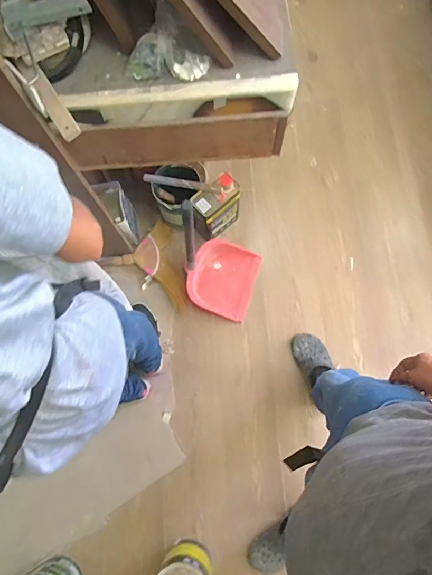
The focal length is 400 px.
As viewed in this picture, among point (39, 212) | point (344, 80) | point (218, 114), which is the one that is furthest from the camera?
point (344, 80)

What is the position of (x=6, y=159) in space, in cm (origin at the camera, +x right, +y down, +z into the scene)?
(-20.1, -12.3, 38.2)

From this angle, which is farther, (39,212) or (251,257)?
(251,257)

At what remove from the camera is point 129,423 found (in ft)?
4.650

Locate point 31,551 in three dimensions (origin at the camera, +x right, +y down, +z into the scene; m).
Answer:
(-0.654, 0.937, 1.408)

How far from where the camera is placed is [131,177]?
158.7cm

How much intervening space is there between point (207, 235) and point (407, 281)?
799 mm

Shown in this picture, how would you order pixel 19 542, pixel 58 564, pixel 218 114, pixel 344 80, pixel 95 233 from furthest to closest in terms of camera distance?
pixel 344 80
pixel 19 542
pixel 58 564
pixel 218 114
pixel 95 233

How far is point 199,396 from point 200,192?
73.6 centimetres

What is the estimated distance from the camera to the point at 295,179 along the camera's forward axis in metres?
1.658

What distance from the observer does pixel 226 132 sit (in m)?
0.937

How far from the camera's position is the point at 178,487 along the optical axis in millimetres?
1374

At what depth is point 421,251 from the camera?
1.571 metres

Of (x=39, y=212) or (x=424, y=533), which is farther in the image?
(x=39, y=212)

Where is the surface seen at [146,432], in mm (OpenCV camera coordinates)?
(-250, 519, 1417)

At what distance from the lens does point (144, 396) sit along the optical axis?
141.3 cm

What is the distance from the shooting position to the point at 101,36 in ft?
2.641

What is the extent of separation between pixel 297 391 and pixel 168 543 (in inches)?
26.49

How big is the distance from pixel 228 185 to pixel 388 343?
827 millimetres

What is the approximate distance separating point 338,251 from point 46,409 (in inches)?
51.72

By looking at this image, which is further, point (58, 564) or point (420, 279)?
point (420, 279)

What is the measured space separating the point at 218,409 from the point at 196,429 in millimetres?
108

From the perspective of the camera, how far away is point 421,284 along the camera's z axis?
1.542 meters
